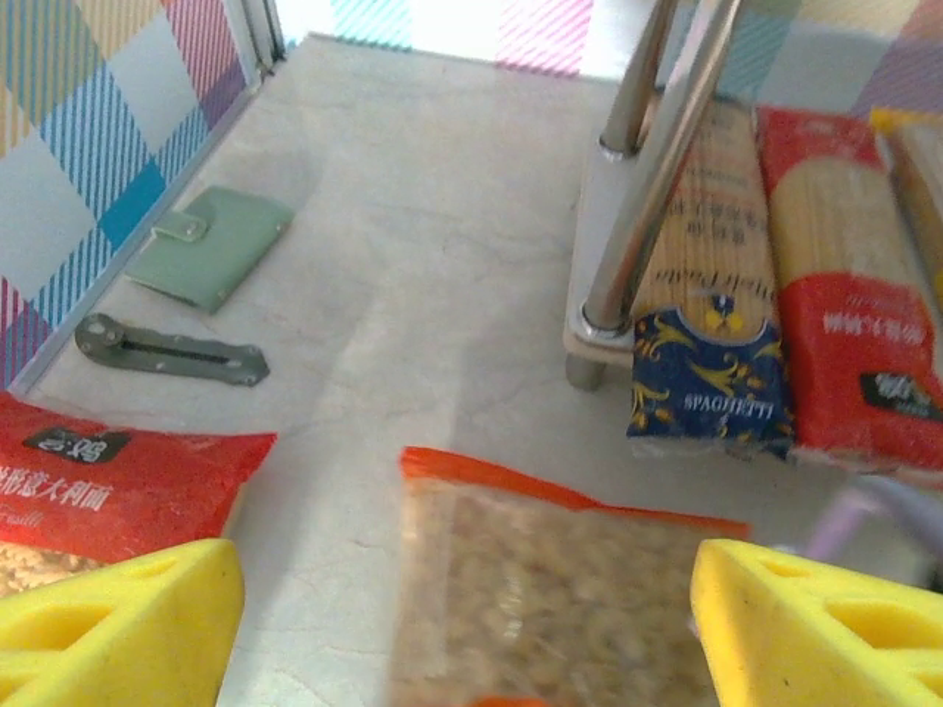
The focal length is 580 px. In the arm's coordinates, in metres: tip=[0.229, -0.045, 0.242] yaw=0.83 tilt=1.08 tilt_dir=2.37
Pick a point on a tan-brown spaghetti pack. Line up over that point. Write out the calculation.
Tan-brown spaghetti pack: at (707, 295)
Going straight down, the gripper lands at: (439, 702)
Offset right in the image ≈ 0.136 m
Offset up in the image ≈ 0.174 m
Image right, in the arm's axes = (cos(yaw), sin(yaw)) = (cos(0.83), sin(0.83)) = (0.675, 0.738)
Image up, in the arm's axes = (-sin(yaw), cos(yaw)) = (-0.738, 0.675)
Move = offset right * image right + offset up * image up = 0.136 * (0.675, 0.738) + 0.174 * (-0.738, 0.675) = (-0.037, 0.218) m
Goal = tip + move = (0.229, -0.045) + (-0.037, 0.218) = (0.192, 0.173) m
Length of the move = sqrt((-0.037)^2 + 0.218^2) = 0.221 m
Lined up to begin with (within 0.02 m)? 0.221 >= 0.02, so no
